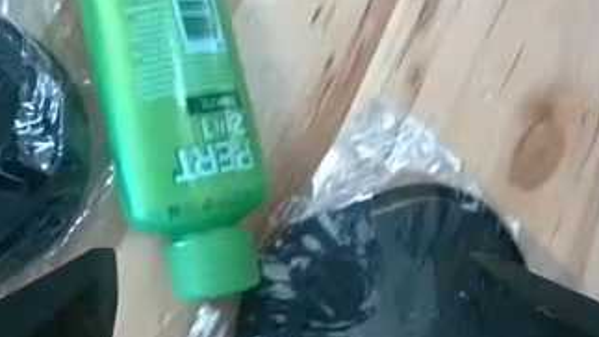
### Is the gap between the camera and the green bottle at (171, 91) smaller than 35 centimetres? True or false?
True

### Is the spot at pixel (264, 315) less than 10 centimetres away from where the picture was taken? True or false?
False

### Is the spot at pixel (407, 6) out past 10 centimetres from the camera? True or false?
True

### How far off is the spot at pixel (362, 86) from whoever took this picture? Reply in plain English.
I'd say 18.7 centimetres.

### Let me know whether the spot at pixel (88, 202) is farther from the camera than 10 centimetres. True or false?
True

